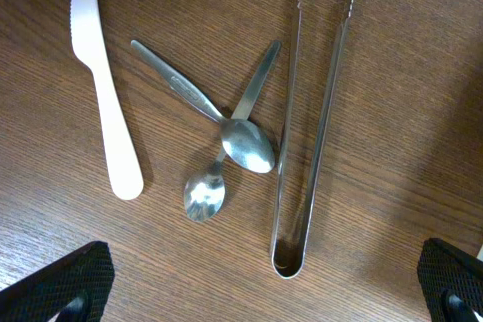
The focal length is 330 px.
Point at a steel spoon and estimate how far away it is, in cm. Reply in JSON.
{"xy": [245, 141], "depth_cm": 22.0}
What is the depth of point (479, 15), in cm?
23.9
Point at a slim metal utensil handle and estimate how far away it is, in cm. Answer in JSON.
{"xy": [288, 271], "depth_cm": 22.9}
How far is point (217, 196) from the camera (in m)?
0.225
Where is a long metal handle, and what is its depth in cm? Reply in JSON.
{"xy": [181, 85], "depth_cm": 22.9}
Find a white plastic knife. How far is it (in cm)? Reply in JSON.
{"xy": [88, 43], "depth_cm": 22.6}
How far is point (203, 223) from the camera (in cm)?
22.9
